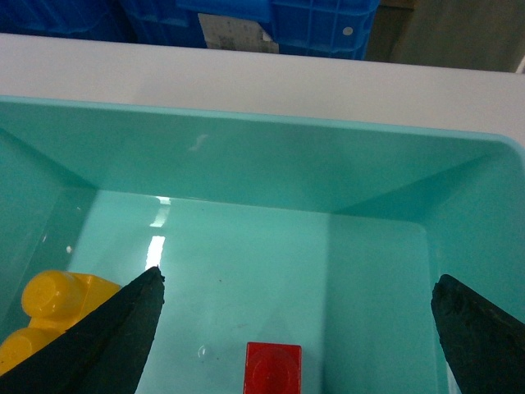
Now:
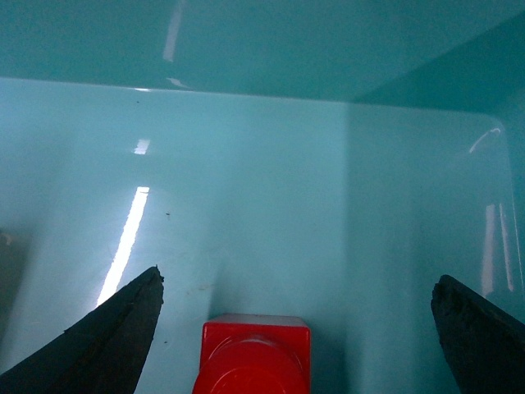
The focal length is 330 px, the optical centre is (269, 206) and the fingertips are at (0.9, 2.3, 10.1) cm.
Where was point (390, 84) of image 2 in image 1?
[357, 205]
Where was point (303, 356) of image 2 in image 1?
[298, 360]
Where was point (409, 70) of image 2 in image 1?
[368, 197]
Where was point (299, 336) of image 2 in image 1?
[296, 350]
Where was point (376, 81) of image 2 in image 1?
[347, 202]
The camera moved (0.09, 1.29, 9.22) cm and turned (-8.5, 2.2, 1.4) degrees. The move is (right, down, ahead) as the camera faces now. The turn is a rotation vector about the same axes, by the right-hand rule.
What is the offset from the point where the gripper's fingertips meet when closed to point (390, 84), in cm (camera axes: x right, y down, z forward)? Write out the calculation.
Same point in image 1: (357, 205)
Lens distortion: small
With the camera's turn undone = (357, 205) rotated by (8.5, -2.2, -1.4) degrees = (344, 154)
Shift in y = 154 - 84 = 70 px
Pixels from centre = 154 - 206 = -52 px
Depth = (focal length * move down - pixels from centre * move ahead) / shift = (330 * 1.29 - (-52) * 9.22) / 70 = (425.7 - (-479.44)) / 70 = 905.14 / 70 = 12.9 cm
Right of the camera = (x - centre x) * depth / focal length = (390 - 269) * 12.9 / 330 = 4.7 cm
Down from the camera = (y - centre y) * depth / focal length = (84 - 206) * 12.9 / 330 = -4.8 cm
Offset = (right, down, depth) - fingertips = (4.7, -4.8, 12.9) - (0.9, 2.3, 10.1) = (3.8, -7.1, 2.8) cm
Would the fingertips close on that exact spot? no
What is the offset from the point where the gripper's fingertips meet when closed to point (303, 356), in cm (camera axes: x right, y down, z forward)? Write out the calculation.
Same point in image 1: (298, 360)
Lens distortion: small
With the camera's turn undone = (298, 360) rotated by (8.5, -2.2, -1.4) degrees = (287, 303)
Shift in y = 303 - 356 = -53 px
Pixels from centre = 303 - 206 = 97 px
Depth = (focal length * move down - pixels from centre * move ahead) / shift = (330 * 1.29 - 97 * 9.22) / (-53) = (425.7 - 894.34) / (-53) = -468.64 / (-53) = 8.8 cm
Right of the camera = (x - centre x) * depth / focal length = (303 - 269) * 8.8 / 330 = 0.9 cm
Down from the camera = (y - centre y) * depth / focal length = (356 - 206) * 8.8 / 330 = 4.0 cm
Offset = (right, down, depth) - fingertips = (0.9, 4.0, 8.8) - (0.9, 2.3, 10.1) = (0.0, 1.7, -1.3) cm
Would the fingertips close on that exact spot? yes
